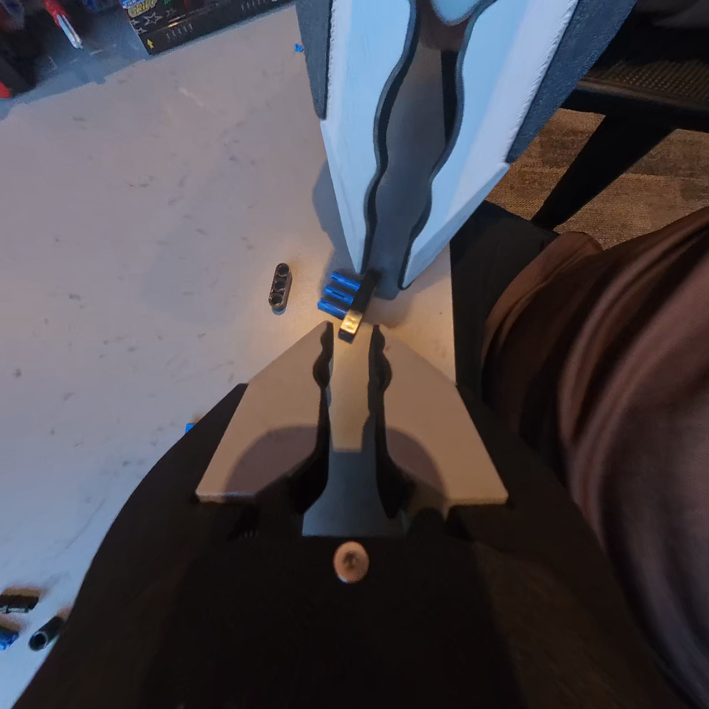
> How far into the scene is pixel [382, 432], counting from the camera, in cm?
It's 7.9 centimetres away.
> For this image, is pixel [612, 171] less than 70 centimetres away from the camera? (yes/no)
yes
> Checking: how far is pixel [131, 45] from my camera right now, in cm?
16.5 centimetres from the camera.
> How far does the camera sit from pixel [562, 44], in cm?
8.3 centimetres or so.
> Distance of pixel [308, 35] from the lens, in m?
Close to 0.095 metres.
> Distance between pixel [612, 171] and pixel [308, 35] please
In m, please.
About 0.339 metres.
